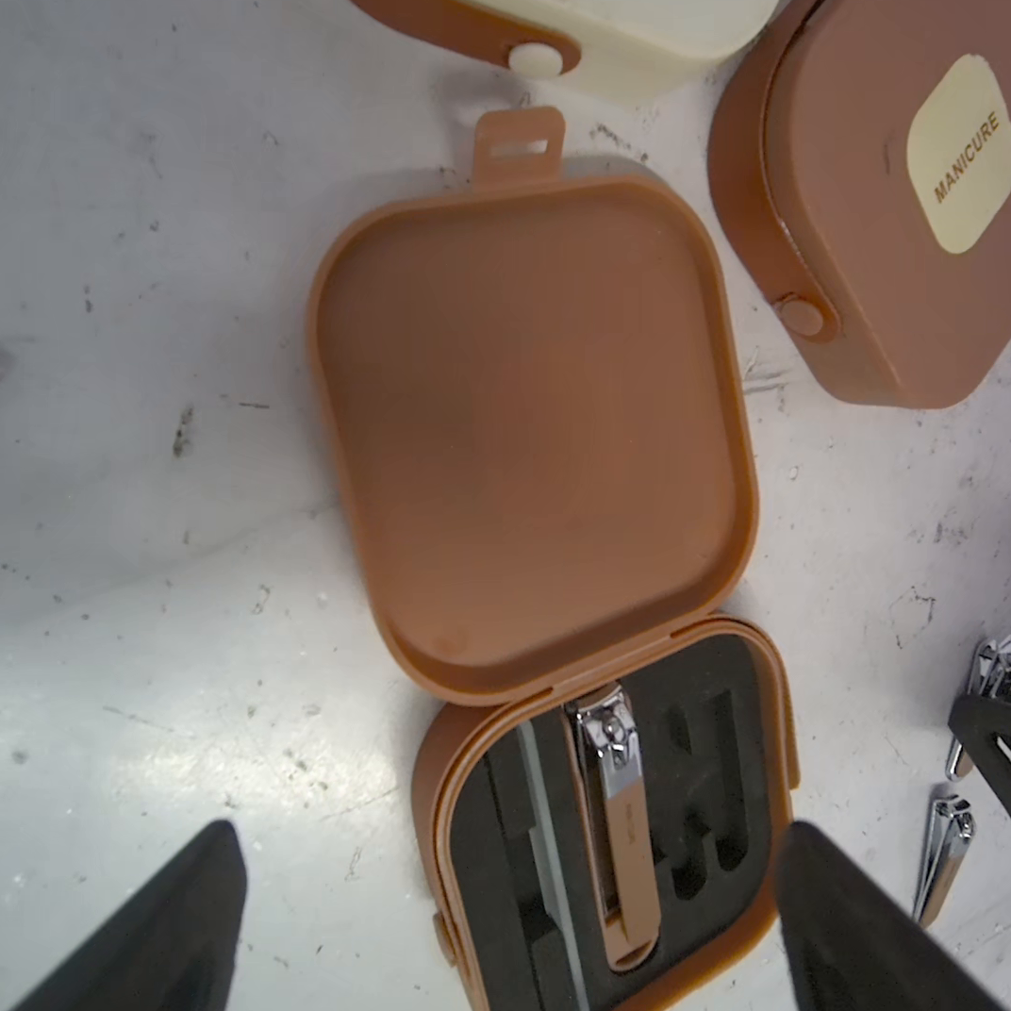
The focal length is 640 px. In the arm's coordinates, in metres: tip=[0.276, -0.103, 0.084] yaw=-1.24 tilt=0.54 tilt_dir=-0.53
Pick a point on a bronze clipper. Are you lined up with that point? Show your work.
Bronze clipper: at (622, 823)
Spot straight below the gripper: (403, 680)
Gap right in the image ≈ 0.056 m
Gap up in the image ≈ -0.041 m
Image right, in the arm's axes = (cos(yaw), sin(yaw)) = (cos(-1.24), sin(-1.24)) = (0.325, -0.946)
Image up, in the arm's axes = (-sin(yaw), cos(yaw)) = (0.946, 0.325)
Move = gap right × image right + gap up × image up = 0.056 × (0.325, -0.946) + (-0.041) × (0.946, 0.325) = (-0.021, -0.066) m
Target = tip + move = (0.276, -0.103) + (-0.021, -0.066) = (0.255, -0.169) m
Distance to move = √((-0.021)² + (-0.066)²) = 0.069 m
Lined up (within 0.02 m)? 0.069 ≥ 0.02, so no
